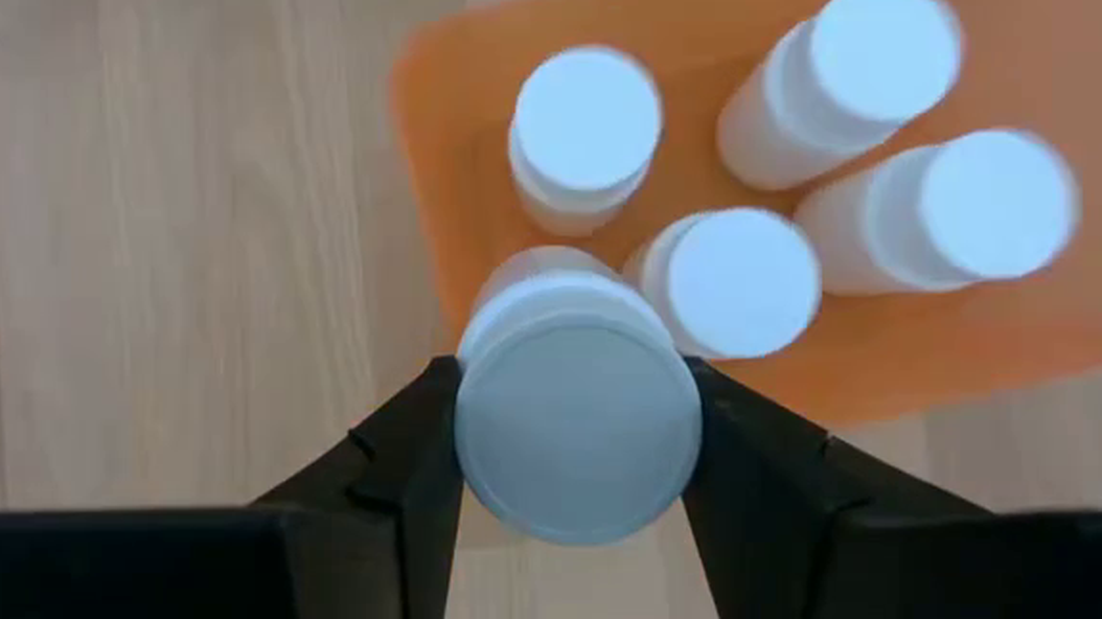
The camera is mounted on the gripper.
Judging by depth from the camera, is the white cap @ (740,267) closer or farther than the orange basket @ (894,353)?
closer
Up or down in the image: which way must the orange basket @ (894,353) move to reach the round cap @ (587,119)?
up
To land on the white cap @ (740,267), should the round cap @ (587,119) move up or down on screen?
down
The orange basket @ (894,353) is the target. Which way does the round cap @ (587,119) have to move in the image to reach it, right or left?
right
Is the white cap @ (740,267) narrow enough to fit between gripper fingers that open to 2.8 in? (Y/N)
Y
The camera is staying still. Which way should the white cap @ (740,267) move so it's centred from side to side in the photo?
left
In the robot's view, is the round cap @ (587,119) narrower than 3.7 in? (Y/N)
Y
